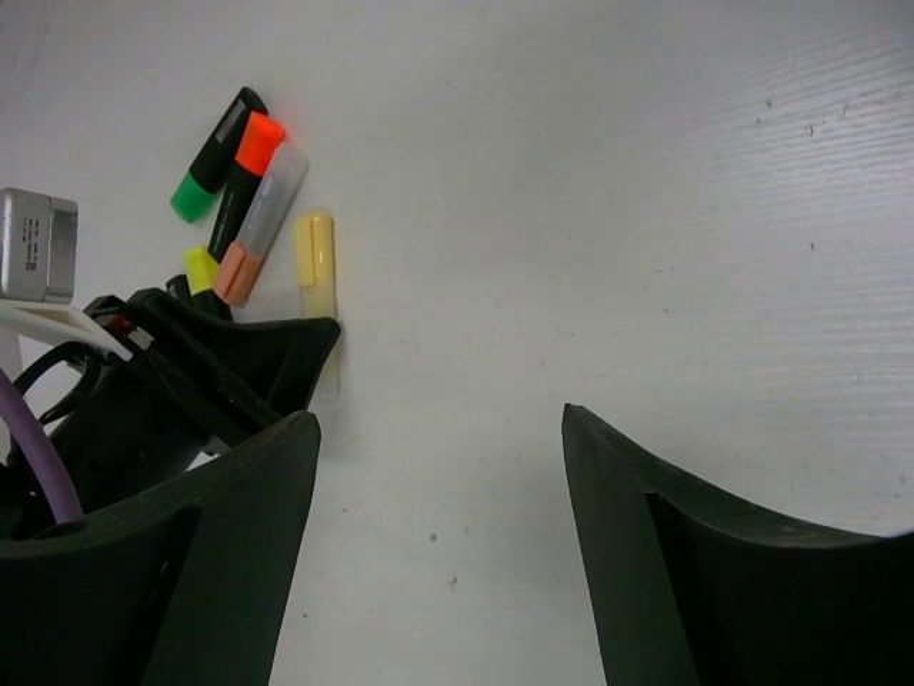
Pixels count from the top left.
**Find the left/right offset of the yellow highlighter at pixel (316, 260) relative to the tips of the gripper.
A: right by 3.2 in
B: left by 3.2 in**
B

**Would you say the yellow cap at pixel (202, 267) is left or right of the gripper?
A: right
B: left**
B

**how far ahead along the gripper direction is the yellow cap at pixel (202, 267)
A: 3.9 in
B: 8.6 in**
B

**What distance separates the yellow highlighter at pixel (316, 260) from the camera?
A: 13.4 in
B: 8.2 in**
A

